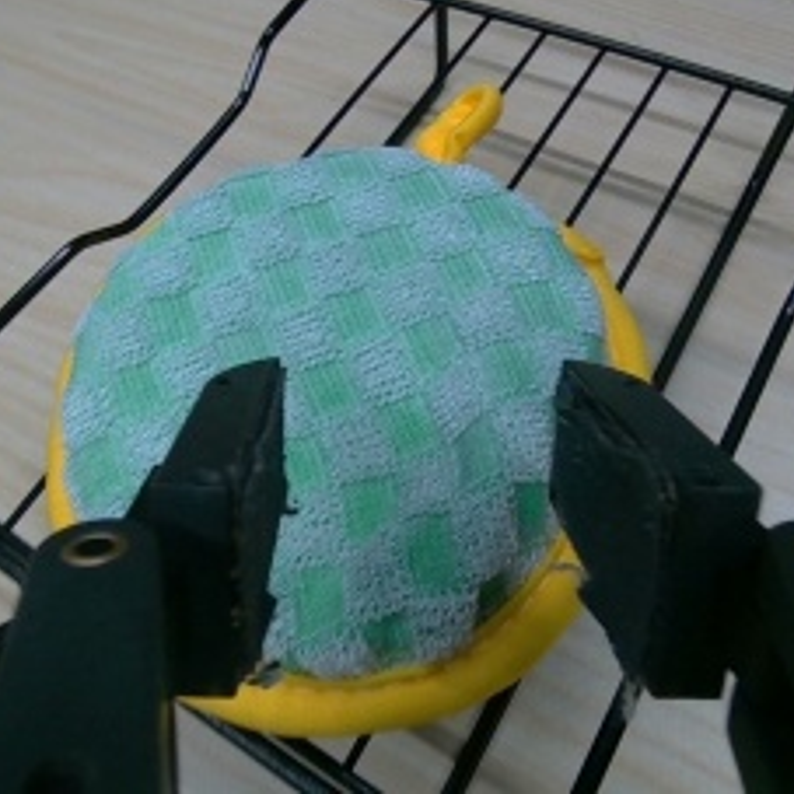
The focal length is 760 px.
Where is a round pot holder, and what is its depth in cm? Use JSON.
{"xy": [369, 288], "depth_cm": 14.5}
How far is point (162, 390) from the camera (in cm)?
13.7
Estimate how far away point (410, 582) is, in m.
0.121
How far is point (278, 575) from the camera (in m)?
0.122
